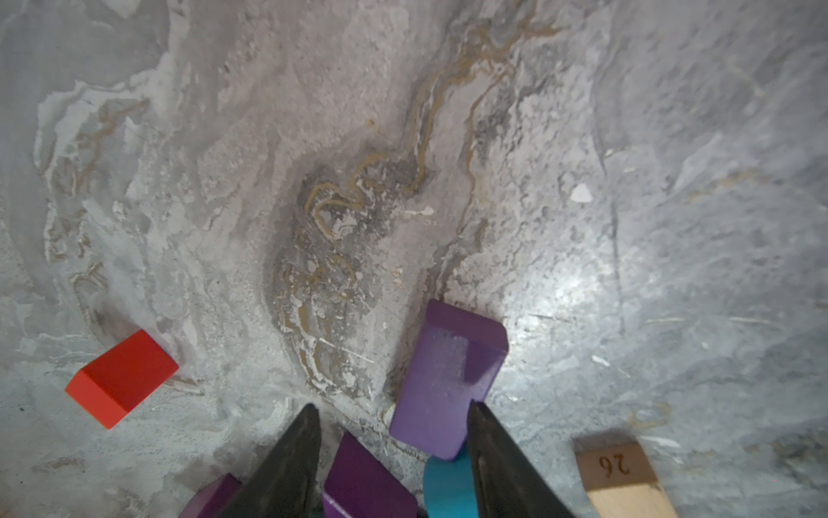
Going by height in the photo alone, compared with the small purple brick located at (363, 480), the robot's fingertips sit higher.
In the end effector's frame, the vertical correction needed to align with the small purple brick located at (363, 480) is 7.1cm down.
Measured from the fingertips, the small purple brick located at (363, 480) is 7.6cm away.
